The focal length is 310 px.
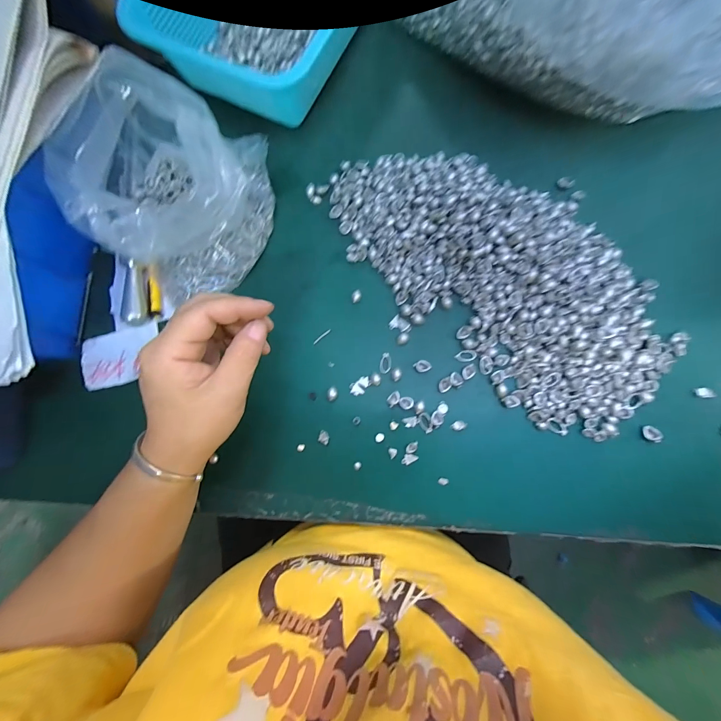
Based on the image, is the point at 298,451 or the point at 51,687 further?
the point at 298,451

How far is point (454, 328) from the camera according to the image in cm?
29.3

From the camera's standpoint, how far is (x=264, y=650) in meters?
0.153

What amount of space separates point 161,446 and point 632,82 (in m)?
0.463

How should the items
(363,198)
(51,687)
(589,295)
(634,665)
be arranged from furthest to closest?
1. (634,665)
2. (363,198)
3. (589,295)
4. (51,687)

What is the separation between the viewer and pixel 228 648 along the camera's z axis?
151 mm

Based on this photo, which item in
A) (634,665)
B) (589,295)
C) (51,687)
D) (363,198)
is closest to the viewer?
(51,687)

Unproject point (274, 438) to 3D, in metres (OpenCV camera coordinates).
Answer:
(-0.079, 0.072, 0.287)

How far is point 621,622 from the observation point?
80.0cm

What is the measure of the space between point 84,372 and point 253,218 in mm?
222

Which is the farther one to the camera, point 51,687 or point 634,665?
point 634,665

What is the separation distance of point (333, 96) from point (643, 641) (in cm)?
131.1

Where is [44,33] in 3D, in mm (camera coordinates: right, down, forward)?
(-226, -234, 227)

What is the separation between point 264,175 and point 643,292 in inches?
14.69

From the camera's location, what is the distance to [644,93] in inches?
10.64

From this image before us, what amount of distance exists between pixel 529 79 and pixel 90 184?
0.402m

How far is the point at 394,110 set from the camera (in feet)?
1.132

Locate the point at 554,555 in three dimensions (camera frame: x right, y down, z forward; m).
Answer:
(0.541, 0.546, 0.871)

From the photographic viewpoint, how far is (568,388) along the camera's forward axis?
27.1 centimetres

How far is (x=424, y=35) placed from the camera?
333mm

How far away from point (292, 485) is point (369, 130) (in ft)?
1.230

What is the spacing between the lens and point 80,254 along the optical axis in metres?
0.311

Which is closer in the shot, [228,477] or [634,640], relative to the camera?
[228,477]
